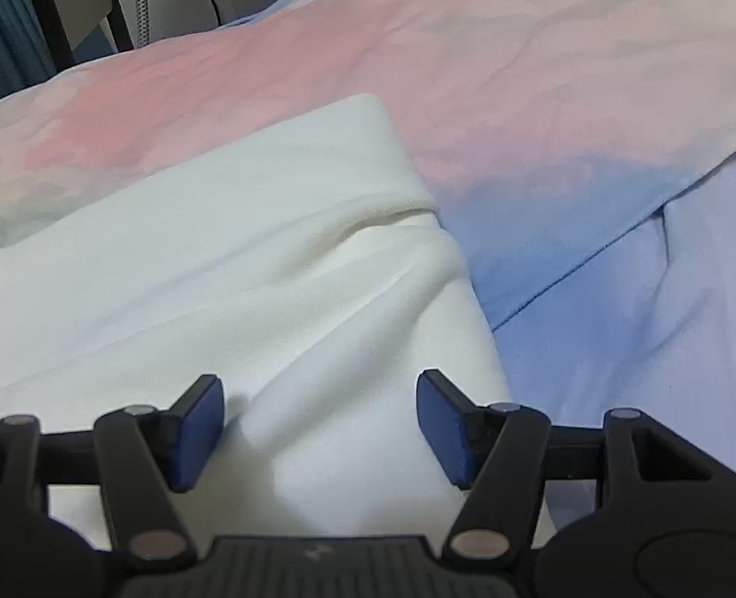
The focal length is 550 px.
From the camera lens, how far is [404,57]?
35.7 centimetres

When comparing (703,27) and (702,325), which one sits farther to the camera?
(703,27)

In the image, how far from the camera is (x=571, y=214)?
0.234 metres

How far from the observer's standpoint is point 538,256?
22.3 cm

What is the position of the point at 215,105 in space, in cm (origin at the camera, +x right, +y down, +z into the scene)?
(-11.9, -15.2, 40.3)

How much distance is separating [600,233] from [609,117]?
90 millimetres

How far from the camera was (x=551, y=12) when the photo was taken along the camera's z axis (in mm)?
361

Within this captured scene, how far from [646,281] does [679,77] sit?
172 mm

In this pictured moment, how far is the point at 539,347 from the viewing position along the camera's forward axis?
197mm

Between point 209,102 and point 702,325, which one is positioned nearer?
point 702,325

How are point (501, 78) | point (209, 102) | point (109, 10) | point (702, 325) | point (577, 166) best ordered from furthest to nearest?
point (109, 10), point (209, 102), point (501, 78), point (577, 166), point (702, 325)

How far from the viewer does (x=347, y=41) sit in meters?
0.400

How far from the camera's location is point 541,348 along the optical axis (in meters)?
0.196

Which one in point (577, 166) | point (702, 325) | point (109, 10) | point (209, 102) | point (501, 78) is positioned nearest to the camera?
point (702, 325)

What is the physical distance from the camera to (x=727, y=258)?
19.8 centimetres

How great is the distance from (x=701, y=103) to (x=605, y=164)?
0.299ft

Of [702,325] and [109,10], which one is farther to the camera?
[109,10]

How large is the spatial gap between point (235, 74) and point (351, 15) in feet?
0.364

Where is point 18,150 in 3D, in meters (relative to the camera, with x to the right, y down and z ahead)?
(-0.347, -0.144, 0.455)

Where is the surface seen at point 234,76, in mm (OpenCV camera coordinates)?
(-110, -185, 425)

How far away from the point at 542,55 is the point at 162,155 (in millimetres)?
276

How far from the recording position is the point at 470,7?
38.4 centimetres

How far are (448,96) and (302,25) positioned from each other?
0.662 ft
